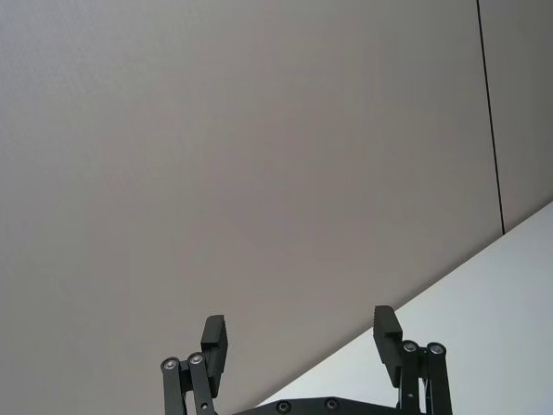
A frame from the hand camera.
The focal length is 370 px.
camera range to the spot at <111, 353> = 32.8 cm.
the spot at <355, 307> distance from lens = 46.0 cm.
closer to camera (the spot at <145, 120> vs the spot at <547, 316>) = The spot at <145, 120>.
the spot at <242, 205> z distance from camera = 36.0 cm.
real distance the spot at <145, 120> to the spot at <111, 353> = 20.9 cm.
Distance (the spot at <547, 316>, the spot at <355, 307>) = 20.1 cm.
